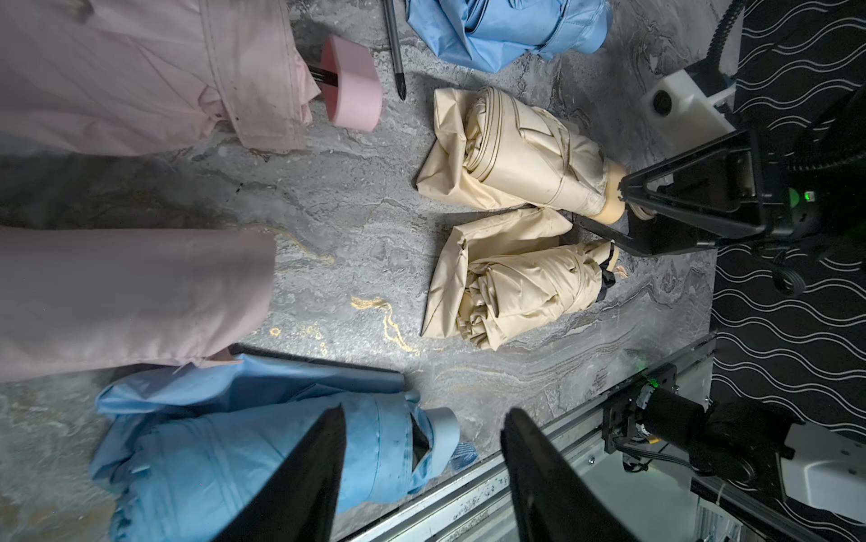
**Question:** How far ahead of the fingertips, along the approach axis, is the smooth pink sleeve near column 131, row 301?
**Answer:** Approx. 33 millimetres

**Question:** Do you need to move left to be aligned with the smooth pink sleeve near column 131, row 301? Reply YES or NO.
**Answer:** YES

